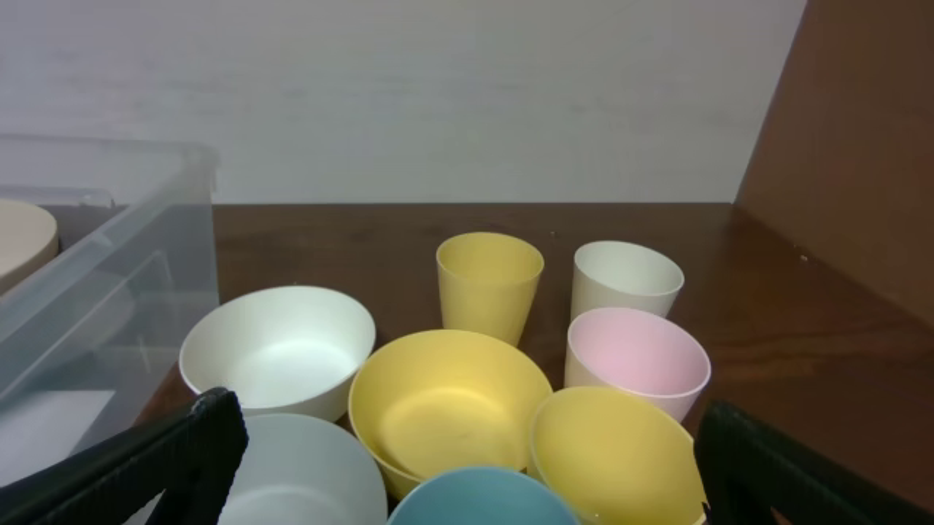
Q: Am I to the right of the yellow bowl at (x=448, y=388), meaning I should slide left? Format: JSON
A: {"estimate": true}
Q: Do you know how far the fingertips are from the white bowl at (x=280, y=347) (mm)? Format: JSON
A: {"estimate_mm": 296}
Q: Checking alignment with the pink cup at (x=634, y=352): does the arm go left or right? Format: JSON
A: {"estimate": "right"}
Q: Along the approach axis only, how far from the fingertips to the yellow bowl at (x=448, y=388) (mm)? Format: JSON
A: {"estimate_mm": 195}
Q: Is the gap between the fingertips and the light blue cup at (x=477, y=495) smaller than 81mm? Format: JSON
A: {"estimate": false}
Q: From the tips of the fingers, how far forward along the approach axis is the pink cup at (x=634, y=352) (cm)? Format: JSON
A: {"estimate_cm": 18.4}
